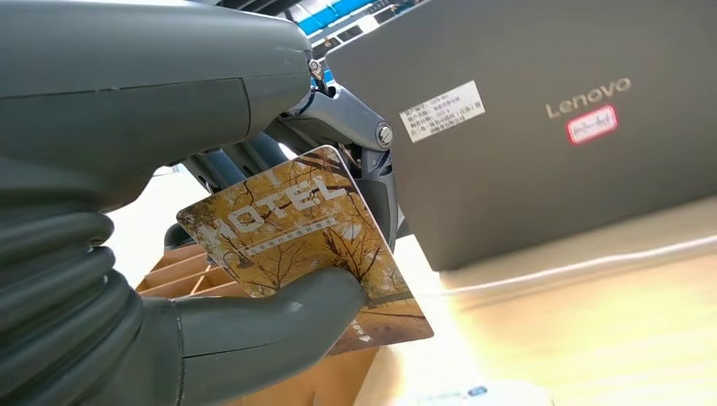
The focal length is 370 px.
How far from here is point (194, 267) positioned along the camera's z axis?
0.332 metres

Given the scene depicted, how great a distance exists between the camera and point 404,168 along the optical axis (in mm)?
345

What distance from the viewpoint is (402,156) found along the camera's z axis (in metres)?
0.339
